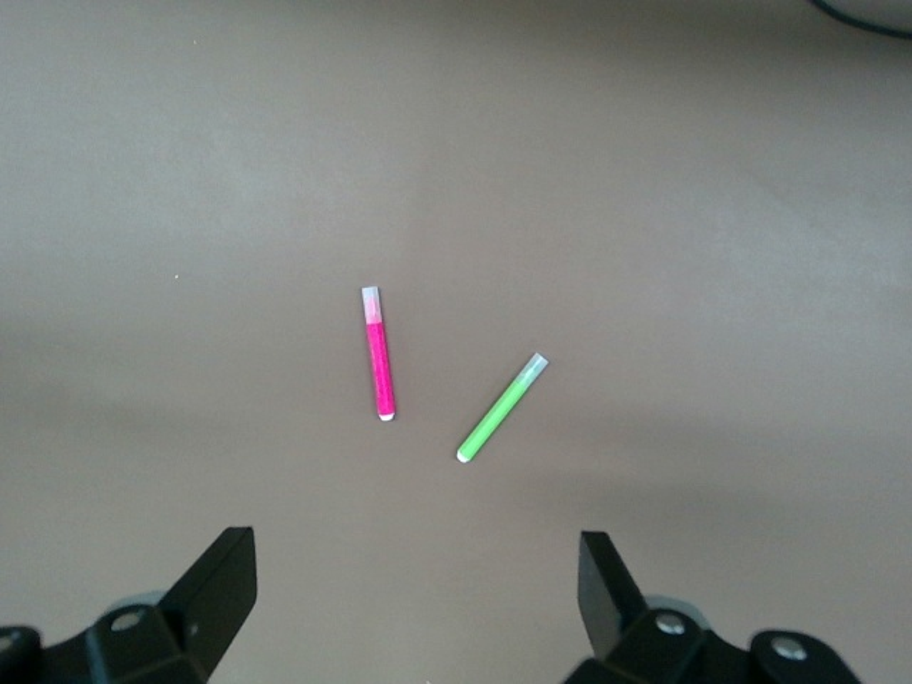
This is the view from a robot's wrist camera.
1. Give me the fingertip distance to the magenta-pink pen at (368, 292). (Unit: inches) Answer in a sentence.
The Euclidean distance from the gripper fingertips to the magenta-pink pen at (368, 292) is 15.7 in.
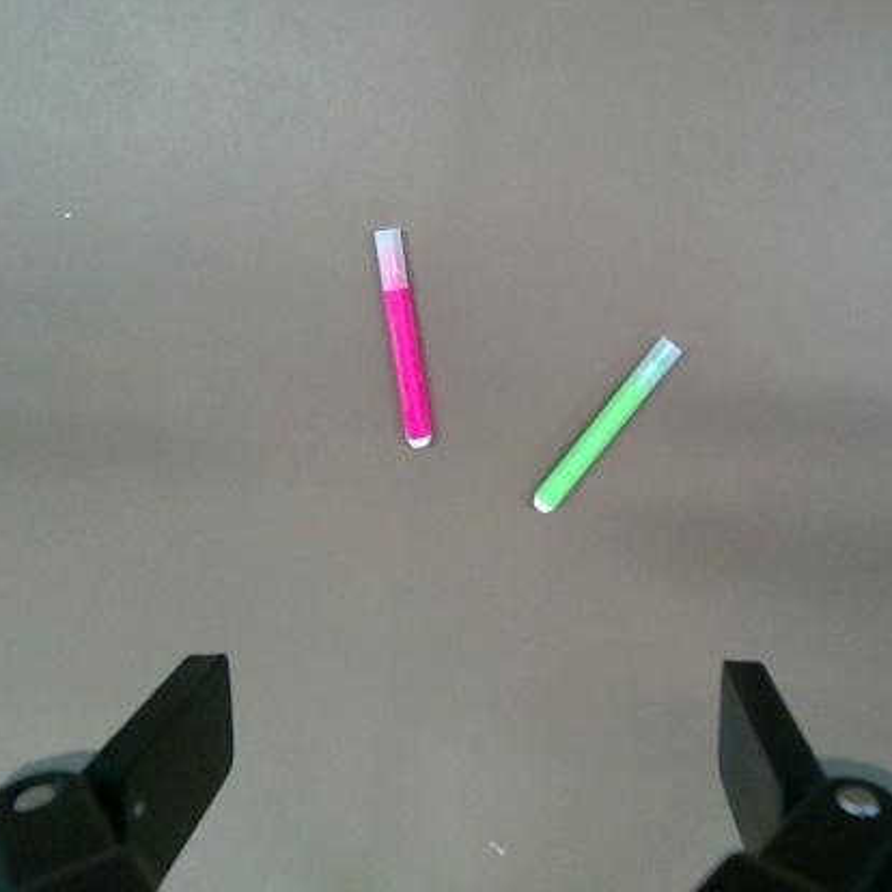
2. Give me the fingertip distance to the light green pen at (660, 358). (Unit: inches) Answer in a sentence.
The Euclidean distance from the gripper fingertips to the light green pen at (660, 358) is 14.0 in.
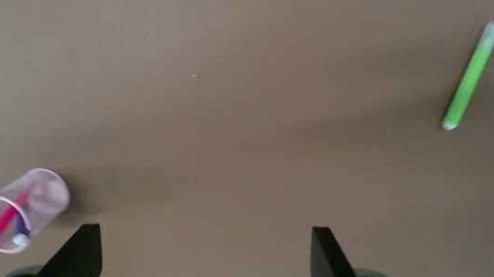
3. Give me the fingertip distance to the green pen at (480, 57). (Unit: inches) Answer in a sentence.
The Euclidean distance from the gripper fingertips to the green pen at (480, 57) is 16.0 in.
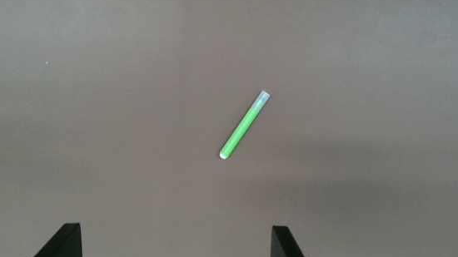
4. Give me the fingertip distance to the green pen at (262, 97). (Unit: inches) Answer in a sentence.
The Euclidean distance from the gripper fingertips to the green pen at (262, 97) is 15.5 in.
